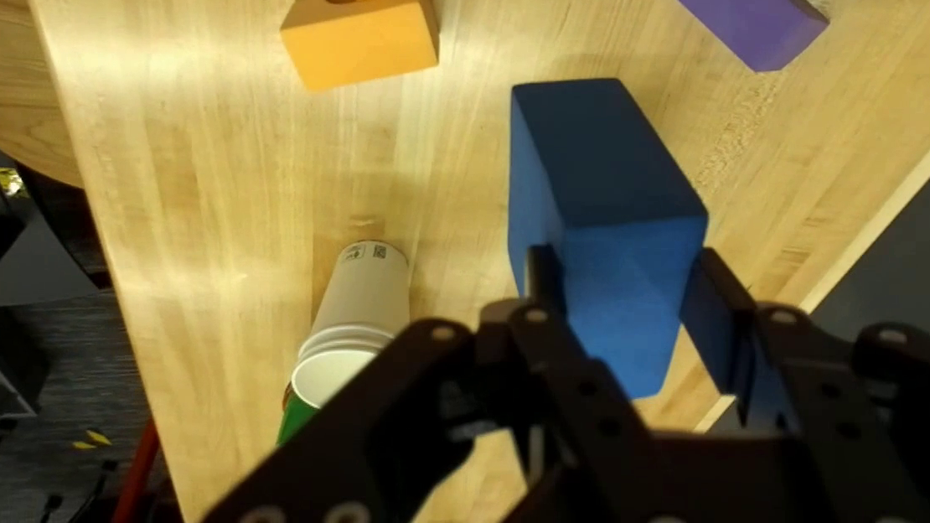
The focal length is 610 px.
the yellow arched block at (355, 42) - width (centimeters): 4.0
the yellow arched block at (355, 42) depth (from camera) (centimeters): 32.4
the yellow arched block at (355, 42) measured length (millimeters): 80
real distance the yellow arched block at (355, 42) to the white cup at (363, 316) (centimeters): 18.4
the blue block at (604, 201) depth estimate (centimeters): 15.7
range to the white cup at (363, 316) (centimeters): 41.6
